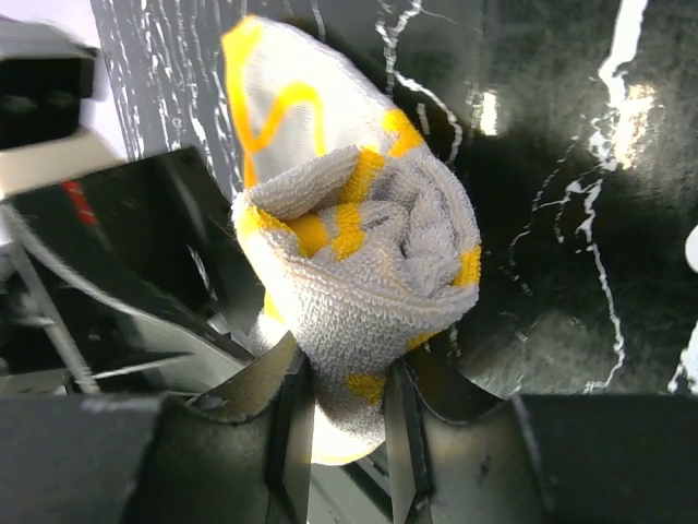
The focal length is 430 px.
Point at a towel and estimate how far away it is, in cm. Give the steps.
Location: (365, 251)
Endpoints: (241, 248), (474, 212)
Apparent size = sqrt((474 - 241)^2 + (248 - 212)^2) = 236 px
True size: about 6.7 cm
Depth = focal length * true size / apparent size = 430 * 6.7 / 236 = 12.2 cm
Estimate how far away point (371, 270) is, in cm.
10.9
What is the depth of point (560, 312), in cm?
13.5
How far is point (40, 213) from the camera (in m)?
0.15
